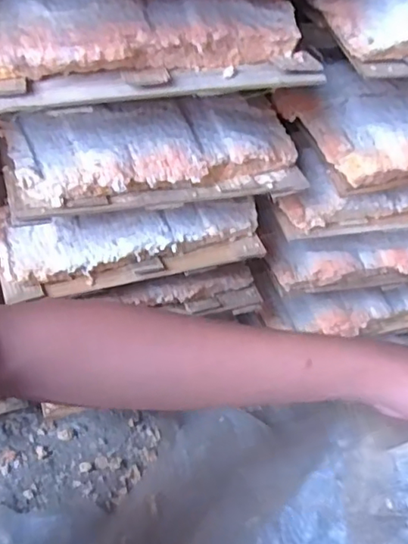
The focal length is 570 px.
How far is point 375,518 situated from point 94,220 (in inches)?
11.42

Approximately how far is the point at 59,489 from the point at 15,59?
497 millimetres

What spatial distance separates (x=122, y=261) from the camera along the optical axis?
468 millimetres

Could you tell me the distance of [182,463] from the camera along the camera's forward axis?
0.631 meters

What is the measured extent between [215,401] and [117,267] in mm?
172

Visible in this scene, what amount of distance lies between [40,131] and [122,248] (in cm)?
10.8

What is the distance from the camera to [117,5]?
34.6 centimetres

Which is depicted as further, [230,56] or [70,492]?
[70,492]

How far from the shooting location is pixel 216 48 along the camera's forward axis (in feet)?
1.159

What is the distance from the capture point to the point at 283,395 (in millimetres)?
336

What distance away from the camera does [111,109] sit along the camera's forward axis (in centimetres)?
43.1

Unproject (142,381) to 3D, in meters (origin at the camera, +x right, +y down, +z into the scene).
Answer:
(-0.035, 0.061, 0.322)

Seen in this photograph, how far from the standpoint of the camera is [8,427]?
68.6cm

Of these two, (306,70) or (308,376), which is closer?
(308,376)

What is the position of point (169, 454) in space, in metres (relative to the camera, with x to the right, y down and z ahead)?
(-0.039, 0.204, 0.643)

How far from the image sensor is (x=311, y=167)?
1.785ft

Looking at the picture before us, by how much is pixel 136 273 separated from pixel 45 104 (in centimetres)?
17.0

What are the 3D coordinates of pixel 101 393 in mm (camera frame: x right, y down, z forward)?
(-59, 69, 326)

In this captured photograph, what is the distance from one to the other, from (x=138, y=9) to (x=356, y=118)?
217 millimetres

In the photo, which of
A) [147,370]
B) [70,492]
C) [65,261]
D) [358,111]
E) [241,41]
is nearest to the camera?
[147,370]

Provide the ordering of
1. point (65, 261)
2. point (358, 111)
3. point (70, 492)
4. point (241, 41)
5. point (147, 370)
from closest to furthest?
1. point (147, 370)
2. point (241, 41)
3. point (65, 261)
4. point (358, 111)
5. point (70, 492)

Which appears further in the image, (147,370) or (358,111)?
(358,111)

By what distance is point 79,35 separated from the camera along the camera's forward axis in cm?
33.1
